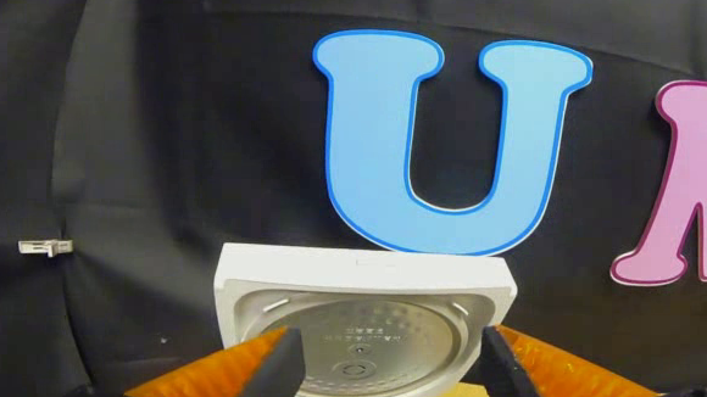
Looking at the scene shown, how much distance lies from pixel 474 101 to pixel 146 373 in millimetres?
850

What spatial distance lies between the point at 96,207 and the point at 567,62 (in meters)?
0.767

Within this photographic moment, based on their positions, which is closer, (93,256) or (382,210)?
(382,210)

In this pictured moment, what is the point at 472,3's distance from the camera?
15.50 inches

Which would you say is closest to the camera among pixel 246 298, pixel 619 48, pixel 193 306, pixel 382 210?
pixel 246 298

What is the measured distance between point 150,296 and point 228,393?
2.224 ft

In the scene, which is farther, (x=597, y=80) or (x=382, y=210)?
(x=382, y=210)

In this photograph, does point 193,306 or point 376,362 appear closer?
point 376,362

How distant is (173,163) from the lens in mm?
622

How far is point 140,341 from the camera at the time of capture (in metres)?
0.664

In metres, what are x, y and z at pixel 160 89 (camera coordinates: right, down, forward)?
(-0.338, -0.200, 0.588)

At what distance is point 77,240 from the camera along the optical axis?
57.1 cm

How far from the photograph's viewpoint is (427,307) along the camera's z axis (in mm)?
311

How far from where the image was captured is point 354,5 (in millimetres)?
443

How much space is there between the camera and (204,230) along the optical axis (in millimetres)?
638

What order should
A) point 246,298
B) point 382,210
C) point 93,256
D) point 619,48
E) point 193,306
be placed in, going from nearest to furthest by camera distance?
point 246,298
point 619,48
point 382,210
point 93,256
point 193,306

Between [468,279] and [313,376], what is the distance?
207mm

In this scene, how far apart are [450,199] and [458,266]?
186mm

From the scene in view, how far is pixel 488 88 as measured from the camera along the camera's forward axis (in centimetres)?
41.9

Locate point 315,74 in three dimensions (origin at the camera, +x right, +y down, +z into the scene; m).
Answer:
(-0.054, -0.183, 0.488)

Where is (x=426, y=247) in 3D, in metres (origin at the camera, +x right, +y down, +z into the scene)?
(0.093, 0.074, 0.499)

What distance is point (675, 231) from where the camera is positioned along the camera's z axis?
0.369 m

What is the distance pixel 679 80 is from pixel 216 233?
722 mm
